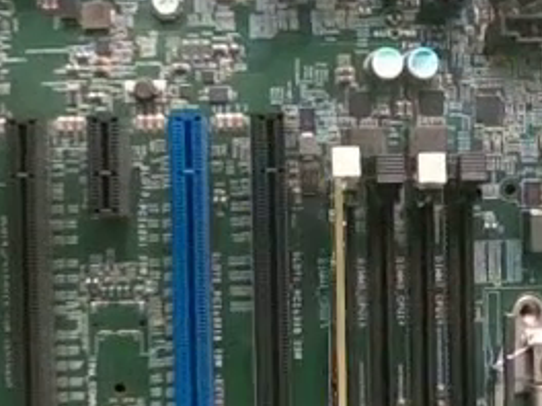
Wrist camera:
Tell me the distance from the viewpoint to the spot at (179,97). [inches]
8.3 inches.
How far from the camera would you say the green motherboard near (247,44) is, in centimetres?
21.0 centimetres.
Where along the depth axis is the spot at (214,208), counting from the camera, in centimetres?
21.0 centimetres.
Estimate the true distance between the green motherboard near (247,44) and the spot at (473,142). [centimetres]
6.4 centimetres.
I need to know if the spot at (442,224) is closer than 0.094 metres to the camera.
No.
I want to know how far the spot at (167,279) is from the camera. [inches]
8.3 inches.
